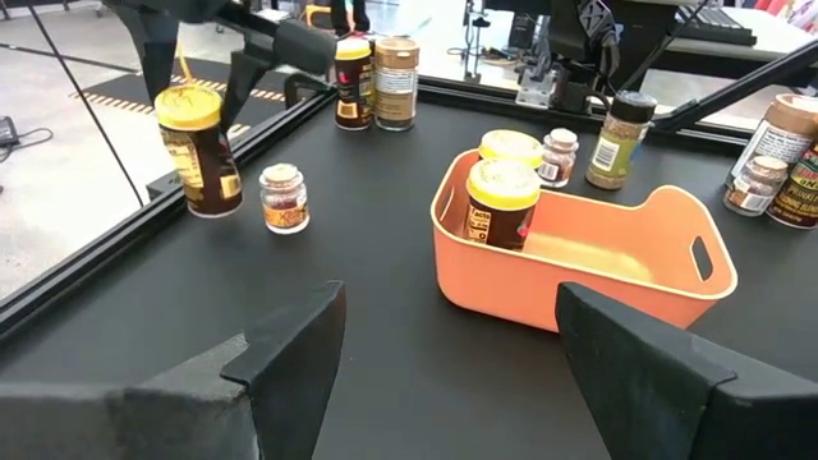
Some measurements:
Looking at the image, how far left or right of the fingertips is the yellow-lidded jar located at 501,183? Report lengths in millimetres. 49 mm right
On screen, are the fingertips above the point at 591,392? yes
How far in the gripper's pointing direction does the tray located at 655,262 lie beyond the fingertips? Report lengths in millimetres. 236 mm
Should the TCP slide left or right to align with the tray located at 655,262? right
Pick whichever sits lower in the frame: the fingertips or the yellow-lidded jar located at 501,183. the fingertips
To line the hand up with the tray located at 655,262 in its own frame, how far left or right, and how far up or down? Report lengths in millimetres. 202 mm right and 91 mm down
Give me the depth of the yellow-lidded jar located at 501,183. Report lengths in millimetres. 277 mm
